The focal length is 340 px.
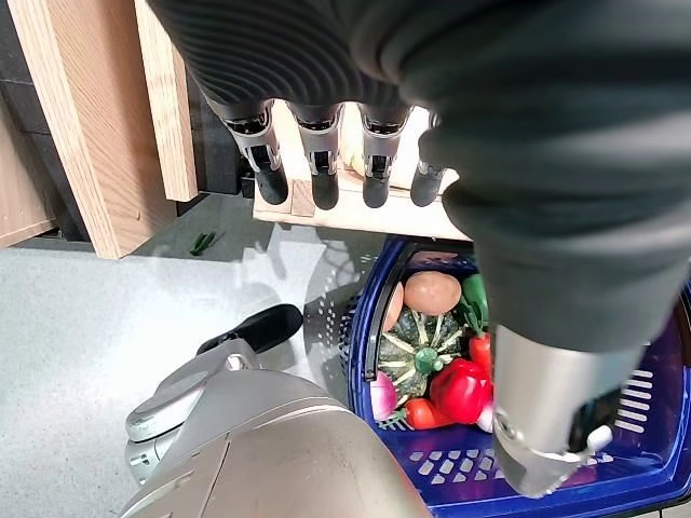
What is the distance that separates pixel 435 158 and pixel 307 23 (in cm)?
3.1

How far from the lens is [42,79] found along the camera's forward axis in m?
0.16

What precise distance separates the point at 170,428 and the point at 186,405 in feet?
0.06

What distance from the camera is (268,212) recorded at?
0.22 meters

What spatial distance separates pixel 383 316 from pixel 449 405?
230 millimetres

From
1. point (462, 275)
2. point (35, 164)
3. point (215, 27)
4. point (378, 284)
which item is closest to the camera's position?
point (215, 27)

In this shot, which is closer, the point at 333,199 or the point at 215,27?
the point at 215,27

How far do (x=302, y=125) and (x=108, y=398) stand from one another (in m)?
0.71

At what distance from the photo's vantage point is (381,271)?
34.6 centimetres

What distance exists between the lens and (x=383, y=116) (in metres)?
0.12

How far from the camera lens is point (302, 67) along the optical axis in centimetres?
7.0

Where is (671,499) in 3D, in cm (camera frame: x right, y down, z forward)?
(37.6, 25.9, 39.1)

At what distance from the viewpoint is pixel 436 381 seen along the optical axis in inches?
20.19

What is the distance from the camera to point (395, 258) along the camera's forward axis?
34.5cm

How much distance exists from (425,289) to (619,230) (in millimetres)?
444

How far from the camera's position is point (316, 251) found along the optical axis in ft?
2.22

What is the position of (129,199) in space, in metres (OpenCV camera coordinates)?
(-0.153, -0.055, 0.231)

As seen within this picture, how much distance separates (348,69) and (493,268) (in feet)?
0.16

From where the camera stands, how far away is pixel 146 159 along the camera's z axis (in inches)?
9.52

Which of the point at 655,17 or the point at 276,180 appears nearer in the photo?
the point at 655,17

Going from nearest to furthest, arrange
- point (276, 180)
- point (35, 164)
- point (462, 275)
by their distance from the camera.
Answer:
point (276, 180), point (35, 164), point (462, 275)

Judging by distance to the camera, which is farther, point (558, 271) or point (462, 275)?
point (462, 275)

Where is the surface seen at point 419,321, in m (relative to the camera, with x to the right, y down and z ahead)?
(0.105, 0.065, 0.530)
